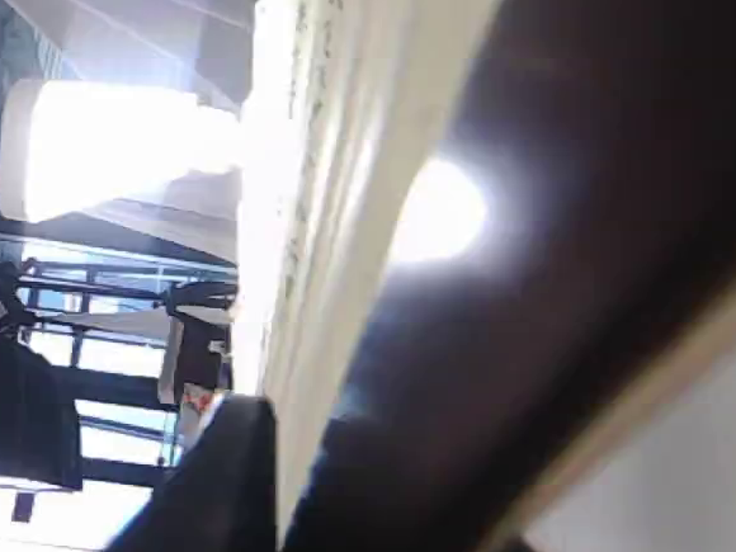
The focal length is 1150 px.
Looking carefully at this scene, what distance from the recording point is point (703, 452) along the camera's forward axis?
694mm

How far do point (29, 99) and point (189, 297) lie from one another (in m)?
2.642

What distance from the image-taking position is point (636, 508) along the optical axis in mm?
781

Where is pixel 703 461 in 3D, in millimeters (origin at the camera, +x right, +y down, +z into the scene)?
(195, 107, 693)

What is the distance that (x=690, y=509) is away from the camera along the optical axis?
704 mm

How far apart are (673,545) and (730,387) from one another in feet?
0.369

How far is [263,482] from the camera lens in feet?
0.323

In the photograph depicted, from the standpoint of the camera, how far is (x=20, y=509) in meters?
4.742

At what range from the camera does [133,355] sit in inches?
191.69

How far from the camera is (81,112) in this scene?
331 millimetres

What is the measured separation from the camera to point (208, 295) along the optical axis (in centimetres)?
293.6

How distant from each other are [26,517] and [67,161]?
4.717 metres

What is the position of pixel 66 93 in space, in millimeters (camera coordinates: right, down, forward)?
(-85, -52, 323)

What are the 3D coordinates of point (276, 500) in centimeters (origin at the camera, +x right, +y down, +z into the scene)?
(-0.8, 1.9, 10.0)

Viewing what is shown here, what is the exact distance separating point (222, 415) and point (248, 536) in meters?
0.024

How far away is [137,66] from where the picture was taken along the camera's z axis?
2494mm
